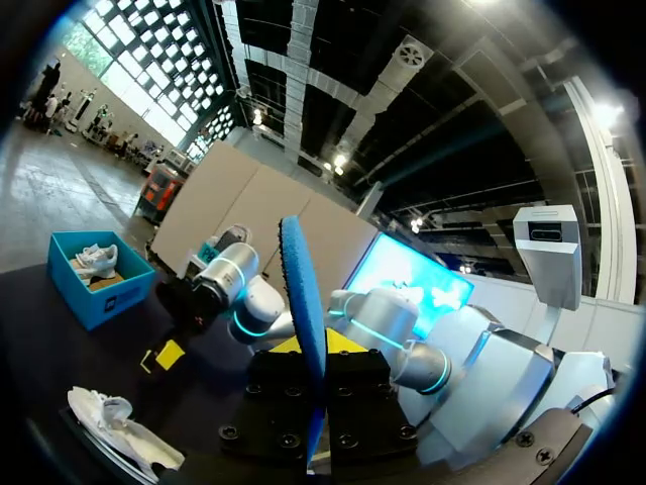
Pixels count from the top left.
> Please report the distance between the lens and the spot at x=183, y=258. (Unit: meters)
~2.242 m
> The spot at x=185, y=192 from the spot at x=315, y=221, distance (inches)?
~68.7 in
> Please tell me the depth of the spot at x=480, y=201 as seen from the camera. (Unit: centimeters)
~455.5 cm
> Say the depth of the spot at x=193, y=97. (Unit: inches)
~195.4 in
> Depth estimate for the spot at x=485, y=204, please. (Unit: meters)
~4.517 m
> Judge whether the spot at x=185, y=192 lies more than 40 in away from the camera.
yes
